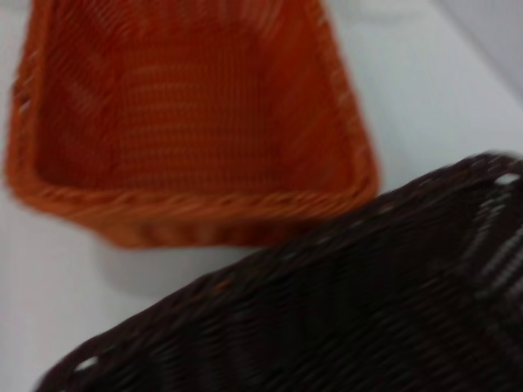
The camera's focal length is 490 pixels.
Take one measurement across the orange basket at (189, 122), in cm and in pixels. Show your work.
True size ≈ 19.6 cm
Opposite edges: (10, 124), (363, 124)
Size in pixels = 363 − 10 = 353 px
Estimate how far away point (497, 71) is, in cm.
48.9
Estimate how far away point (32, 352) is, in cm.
29.6
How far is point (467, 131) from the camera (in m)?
0.440
